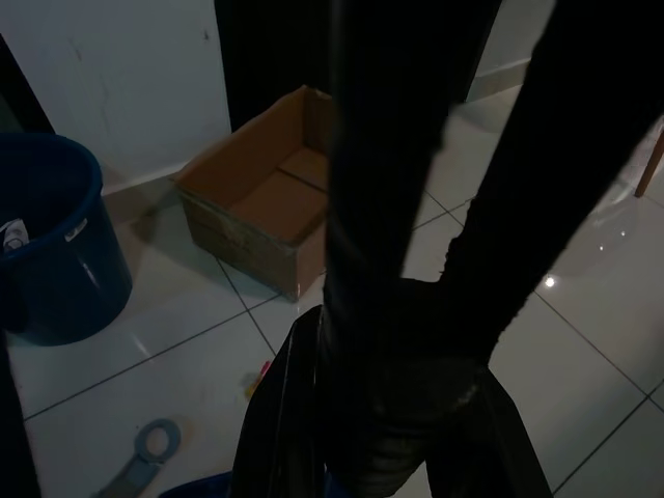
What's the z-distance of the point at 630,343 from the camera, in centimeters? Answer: 90.2cm
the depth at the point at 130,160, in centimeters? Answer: 89.4cm
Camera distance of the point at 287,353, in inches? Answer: 3.0in
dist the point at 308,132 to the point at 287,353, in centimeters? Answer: 111.0cm
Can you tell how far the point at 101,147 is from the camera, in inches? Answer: 33.2in
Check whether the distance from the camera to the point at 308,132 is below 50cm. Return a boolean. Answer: False
